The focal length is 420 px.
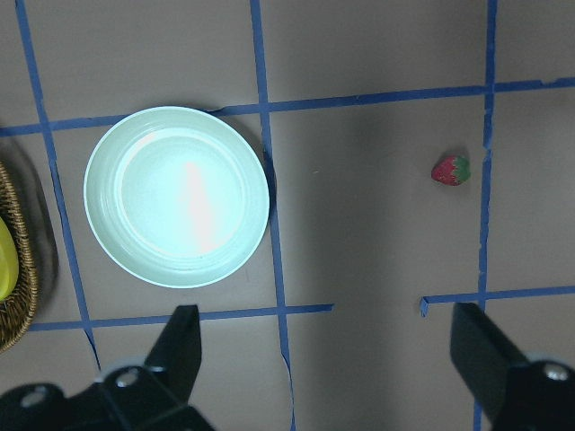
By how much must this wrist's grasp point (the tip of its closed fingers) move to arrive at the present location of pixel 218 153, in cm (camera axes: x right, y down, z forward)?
(-9.4, -10.4, 29.3)

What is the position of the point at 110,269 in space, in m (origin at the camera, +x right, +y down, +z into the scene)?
(-0.218, 0.066, 0.495)

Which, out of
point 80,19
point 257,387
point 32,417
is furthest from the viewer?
point 257,387

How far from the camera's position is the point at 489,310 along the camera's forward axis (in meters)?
0.502

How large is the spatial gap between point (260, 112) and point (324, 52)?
0.299ft

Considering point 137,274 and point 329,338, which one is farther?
point 329,338

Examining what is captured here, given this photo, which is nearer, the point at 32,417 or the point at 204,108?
the point at 32,417

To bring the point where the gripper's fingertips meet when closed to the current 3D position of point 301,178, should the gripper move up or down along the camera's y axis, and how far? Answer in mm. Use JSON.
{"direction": "up", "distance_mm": 78}

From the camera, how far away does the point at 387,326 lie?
1.667ft

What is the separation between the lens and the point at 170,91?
44.6cm

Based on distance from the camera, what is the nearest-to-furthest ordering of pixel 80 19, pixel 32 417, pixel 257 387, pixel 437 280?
pixel 32 417 < pixel 80 19 < pixel 437 280 < pixel 257 387

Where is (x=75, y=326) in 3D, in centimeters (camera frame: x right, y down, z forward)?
(-26.9, 13.8, 51.2)

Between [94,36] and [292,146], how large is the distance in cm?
23.4

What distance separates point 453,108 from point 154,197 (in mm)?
339

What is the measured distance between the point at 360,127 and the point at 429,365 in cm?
30.5

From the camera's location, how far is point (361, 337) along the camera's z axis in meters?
0.512

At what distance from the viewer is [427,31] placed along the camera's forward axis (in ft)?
1.416

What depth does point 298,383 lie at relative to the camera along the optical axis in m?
0.528

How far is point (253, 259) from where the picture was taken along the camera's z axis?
0.490m

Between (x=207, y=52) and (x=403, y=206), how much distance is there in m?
0.269

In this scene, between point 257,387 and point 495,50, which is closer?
point 495,50

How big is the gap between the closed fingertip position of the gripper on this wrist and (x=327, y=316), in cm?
35.8

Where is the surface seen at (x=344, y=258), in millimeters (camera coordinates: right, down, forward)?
(57, 51, 488)

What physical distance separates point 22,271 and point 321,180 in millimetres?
352

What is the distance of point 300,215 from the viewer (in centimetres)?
47.7

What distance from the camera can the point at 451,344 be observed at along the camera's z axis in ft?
0.479

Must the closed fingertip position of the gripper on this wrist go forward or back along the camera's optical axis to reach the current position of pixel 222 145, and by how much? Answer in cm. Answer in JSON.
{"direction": "forward", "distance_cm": 28.8}
